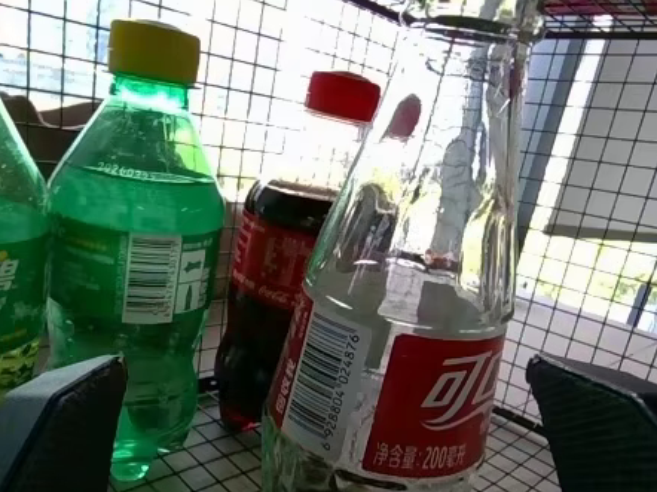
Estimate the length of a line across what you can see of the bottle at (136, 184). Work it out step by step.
Real size ~ 16.5 cm
Opposite edges: (133, 479), (139, 21)
Size in the image = sqrt((139 - 133)**2 + (479 - 21)**2) = 458 px
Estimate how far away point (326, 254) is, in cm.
14.4
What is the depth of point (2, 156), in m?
0.16
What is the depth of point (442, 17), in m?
0.13
